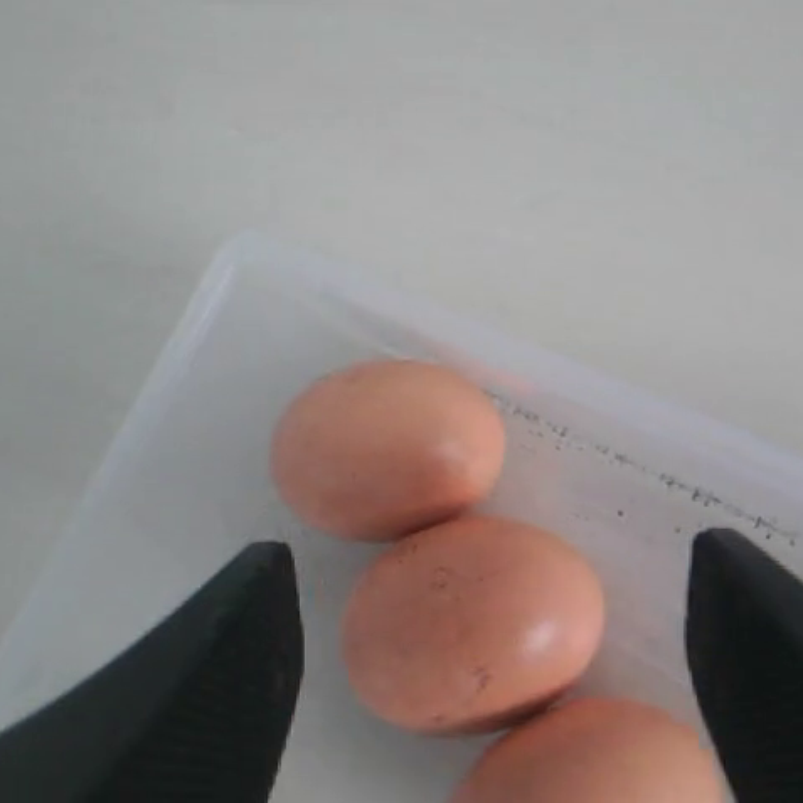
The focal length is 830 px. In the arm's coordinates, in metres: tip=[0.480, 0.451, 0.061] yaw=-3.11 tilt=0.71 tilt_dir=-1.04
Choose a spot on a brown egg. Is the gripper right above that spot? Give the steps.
Brown egg: pixel (473, 622)
Where the gripper would land: (559, 597)
Offset right in the image ≈ -0.017 m
Offset up in the image ≈ -0.004 m
Image right, in the arm's axes = (cos(yaw), sin(yaw)) = (cos(-3.11), sin(-3.11)) = (-1.000, -0.032)
Image up, in the arm's axes = (-sin(yaw), cos(yaw)) = (0.032, -1.000)
Move = offset right * image right + offset up * image up = -0.017 * (-1.000, -0.032) + (-0.004) * (0.032, -1.000) = (0.017, 0.005) m
Goal = tip + move = (0.480, 0.451) + (0.017, 0.005) = (0.497, 0.456) m
Distance to move = sqrt(0.017^2 + 0.005^2) = 0.018 m
Lined up (within 0.02 m)? 0.018 < 0.02, so yes
